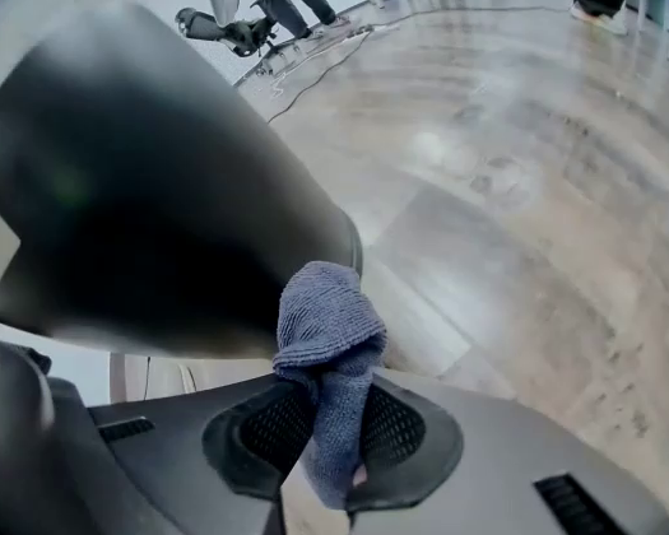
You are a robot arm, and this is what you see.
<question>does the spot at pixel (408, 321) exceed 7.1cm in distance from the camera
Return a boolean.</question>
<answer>True</answer>
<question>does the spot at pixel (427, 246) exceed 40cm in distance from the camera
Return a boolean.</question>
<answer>False</answer>
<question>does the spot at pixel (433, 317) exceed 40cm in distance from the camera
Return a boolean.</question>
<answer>False</answer>
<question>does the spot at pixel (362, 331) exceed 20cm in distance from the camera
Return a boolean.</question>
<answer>False</answer>
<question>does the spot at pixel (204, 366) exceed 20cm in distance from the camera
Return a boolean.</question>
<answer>True</answer>
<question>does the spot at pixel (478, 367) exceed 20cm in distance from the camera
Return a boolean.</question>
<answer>False</answer>
